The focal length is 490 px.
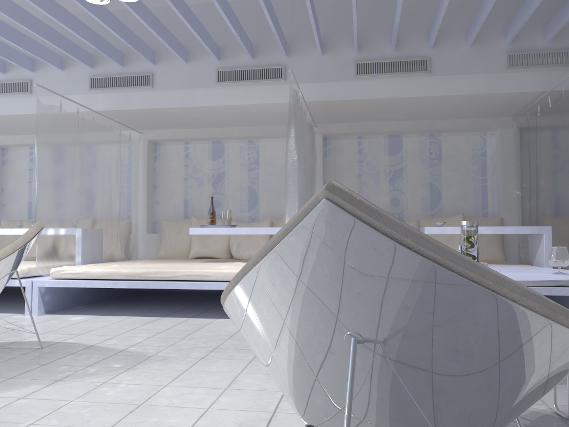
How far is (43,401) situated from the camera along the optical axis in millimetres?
1987

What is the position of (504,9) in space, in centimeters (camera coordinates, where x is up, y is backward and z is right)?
(191, -463, 206)

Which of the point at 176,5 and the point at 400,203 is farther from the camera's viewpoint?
the point at 400,203

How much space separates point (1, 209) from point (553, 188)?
6660 millimetres

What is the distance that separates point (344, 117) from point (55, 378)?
13.5ft

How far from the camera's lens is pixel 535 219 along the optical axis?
4718mm

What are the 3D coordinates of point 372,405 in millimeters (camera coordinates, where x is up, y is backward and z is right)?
(-393, -1009, 179)

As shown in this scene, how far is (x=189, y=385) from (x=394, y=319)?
1.56 m

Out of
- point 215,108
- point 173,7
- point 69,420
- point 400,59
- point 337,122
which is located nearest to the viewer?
point 69,420

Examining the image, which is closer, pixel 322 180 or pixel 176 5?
pixel 176 5

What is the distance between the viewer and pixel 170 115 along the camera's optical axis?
543cm

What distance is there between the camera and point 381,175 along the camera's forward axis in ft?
19.4

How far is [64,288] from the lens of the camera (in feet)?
14.8

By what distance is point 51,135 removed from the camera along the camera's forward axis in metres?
4.41

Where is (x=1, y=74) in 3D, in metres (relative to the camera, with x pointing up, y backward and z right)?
(1.54, -5.44, -3.13)

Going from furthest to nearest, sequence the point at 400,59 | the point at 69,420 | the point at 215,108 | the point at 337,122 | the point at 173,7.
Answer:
the point at 337,122 > the point at 215,108 > the point at 400,59 > the point at 173,7 > the point at 69,420

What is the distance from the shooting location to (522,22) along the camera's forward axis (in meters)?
4.14

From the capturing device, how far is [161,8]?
518 cm

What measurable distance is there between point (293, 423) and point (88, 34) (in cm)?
412

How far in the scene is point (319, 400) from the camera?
1.08 m

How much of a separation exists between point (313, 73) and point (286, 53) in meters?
0.33

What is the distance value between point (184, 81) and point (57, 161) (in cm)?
149

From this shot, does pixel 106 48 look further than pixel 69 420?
Yes
